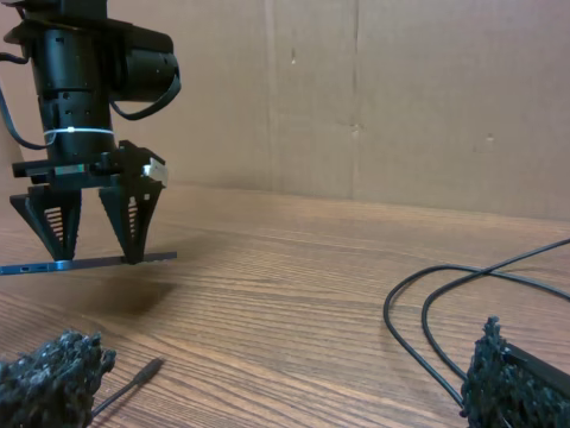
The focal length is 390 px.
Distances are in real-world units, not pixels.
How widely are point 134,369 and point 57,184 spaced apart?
0.173 m

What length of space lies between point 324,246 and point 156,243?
0.240 meters

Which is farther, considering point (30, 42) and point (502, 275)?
point (502, 275)

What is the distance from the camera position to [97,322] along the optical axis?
1.313 ft

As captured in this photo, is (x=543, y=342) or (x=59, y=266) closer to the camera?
(x=59, y=266)

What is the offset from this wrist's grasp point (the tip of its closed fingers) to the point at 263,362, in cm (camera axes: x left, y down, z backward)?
(2.0, 9.6, -24.5)

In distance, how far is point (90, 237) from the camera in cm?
58.1

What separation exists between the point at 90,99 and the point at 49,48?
48 mm

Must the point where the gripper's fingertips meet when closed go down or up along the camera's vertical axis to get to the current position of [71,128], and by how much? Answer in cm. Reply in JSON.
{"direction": "up", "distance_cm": 10.6}

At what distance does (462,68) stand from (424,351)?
384 millimetres

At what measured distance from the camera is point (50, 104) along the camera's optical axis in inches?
12.67

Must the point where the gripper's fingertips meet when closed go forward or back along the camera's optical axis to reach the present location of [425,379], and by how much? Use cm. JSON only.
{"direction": "forward", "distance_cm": 21.6}

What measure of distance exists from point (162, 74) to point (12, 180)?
0.694m

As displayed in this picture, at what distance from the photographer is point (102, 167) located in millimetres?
316

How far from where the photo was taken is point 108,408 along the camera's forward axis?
305mm

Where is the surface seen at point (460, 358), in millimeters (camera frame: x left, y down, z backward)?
(-151, 124, -329)

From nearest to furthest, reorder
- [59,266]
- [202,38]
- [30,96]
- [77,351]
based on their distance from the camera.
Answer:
[77,351] < [59,266] < [202,38] < [30,96]

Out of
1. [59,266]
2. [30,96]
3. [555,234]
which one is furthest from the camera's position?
[30,96]

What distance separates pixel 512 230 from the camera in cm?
52.3

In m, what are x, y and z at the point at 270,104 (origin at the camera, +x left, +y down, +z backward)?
(0.024, -0.183, -0.643)

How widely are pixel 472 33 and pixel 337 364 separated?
0.448 m

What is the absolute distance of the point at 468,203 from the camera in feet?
1.914

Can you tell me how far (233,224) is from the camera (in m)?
0.594

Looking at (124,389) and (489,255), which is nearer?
(124,389)

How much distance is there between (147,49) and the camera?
370 mm

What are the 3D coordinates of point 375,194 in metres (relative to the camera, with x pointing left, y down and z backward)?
(-0.150, -0.032, -0.634)

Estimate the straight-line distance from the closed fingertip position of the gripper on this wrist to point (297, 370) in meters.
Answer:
0.254
